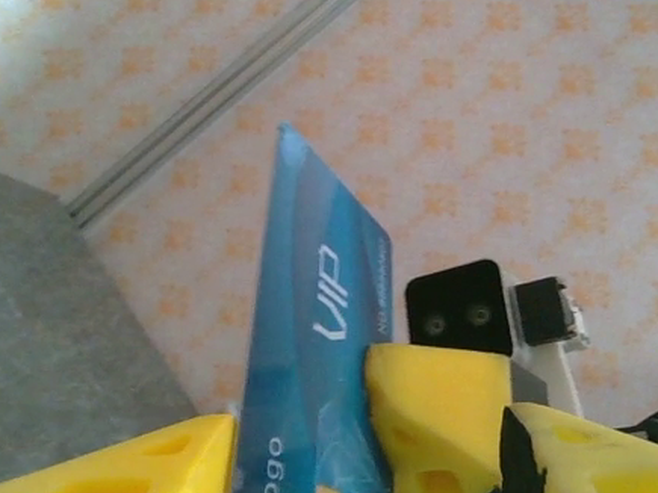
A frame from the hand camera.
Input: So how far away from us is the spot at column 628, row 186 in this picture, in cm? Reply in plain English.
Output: The spot at column 628, row 186 lies at roughly 72.0 cm from the camera.
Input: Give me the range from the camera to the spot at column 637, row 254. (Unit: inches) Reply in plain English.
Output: In camera coordinates, the spot at column 637, row 254 has a depth of 27.6 in.
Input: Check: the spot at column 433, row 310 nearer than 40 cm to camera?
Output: yep
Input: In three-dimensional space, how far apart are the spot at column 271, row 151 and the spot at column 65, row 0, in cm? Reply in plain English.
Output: The distance of the spot at column 271, row 151 from the spot at column 65, row 0 is about 32.2 cm.
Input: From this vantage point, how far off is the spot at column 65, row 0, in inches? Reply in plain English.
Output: Relative to the camera, the spot at column 65, row 0 sits at a depth of 25.5 in.
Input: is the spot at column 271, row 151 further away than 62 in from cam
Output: nope
